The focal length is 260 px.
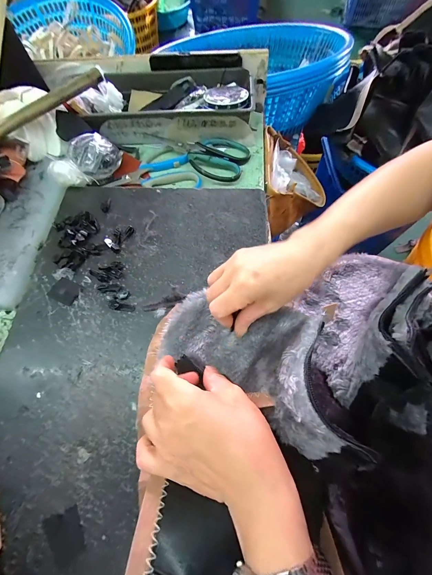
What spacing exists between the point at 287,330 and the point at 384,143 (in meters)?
0.631

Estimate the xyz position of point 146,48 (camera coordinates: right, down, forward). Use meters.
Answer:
(-0.529, -1.814, 1.940)

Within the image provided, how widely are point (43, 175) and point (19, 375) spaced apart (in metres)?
0.305

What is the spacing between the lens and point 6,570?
0.211m

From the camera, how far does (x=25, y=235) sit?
1.183 ft

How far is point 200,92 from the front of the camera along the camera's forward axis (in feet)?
1.443

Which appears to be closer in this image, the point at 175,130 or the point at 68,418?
the point at 68,418

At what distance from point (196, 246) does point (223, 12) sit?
271.8 centimetres

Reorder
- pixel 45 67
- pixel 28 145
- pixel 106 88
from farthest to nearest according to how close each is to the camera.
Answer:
pixel 45 67 → pixel 106 88 → pixel 28 145

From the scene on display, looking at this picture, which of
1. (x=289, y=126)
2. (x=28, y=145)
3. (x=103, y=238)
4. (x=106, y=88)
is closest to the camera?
(x=103, y=238)

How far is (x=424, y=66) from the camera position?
58.3 centimetres

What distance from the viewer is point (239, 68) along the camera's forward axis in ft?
1.507

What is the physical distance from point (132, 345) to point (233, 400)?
0.146 metres

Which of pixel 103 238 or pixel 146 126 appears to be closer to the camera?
pixel 103 238

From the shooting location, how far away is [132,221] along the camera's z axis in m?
0.360

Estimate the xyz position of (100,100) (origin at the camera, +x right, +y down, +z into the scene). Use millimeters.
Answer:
(-201, -326, 444)

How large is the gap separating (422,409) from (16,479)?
0.383 metres

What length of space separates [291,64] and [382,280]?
86.7 centimetres

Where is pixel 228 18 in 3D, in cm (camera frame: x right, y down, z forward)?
(9.9, -212.5, 201.5)

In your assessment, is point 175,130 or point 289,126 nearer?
point 175,130

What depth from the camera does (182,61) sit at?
464mm

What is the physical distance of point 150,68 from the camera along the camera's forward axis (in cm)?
47.0

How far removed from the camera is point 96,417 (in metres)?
0.259
